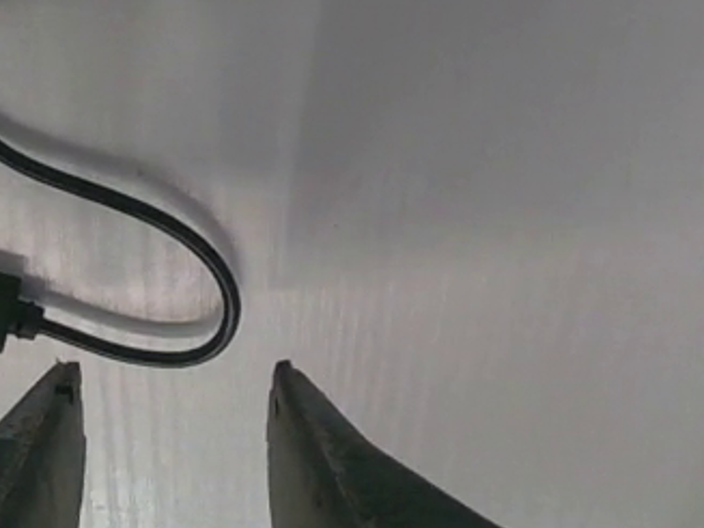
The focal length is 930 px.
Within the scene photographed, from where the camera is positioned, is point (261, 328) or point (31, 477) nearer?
point (31, 477)

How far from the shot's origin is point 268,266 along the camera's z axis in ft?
0.532

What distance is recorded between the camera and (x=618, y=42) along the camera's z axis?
15.1cm

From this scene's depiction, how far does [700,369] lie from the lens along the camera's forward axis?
0.609 feet

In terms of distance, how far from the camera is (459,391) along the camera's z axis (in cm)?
18.1

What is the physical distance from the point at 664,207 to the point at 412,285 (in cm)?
4.3

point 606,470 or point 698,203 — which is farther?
point 606,470

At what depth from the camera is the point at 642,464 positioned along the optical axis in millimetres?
196

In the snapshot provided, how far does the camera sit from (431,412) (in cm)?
18.3

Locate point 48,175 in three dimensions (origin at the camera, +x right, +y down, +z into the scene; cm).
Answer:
(-4.9, -1.4, 14.6)

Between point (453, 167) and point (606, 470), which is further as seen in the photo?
point (606, 470)

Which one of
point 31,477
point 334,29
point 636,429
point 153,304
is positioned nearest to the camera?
point 31,477

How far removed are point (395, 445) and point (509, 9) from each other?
85 mm

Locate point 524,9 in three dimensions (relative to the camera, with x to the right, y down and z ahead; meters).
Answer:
(0.025, -0.038, 0.146)

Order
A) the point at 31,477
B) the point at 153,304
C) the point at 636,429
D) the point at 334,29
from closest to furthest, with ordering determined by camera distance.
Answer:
1. the point at 31,477
2. the point at 334,29
3. the point at 153,304
4. the point at 636,429

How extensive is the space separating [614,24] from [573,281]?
0.045 metres

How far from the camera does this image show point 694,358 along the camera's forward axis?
184 millimetres

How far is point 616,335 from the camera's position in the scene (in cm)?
17.9

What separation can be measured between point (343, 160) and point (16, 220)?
0.184 ft

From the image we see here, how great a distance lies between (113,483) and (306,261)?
0.064m

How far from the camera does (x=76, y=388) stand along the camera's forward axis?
0.129 m

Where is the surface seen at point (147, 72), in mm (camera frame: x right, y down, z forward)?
(-32, -30, 142)

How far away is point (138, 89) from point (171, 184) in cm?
1.7
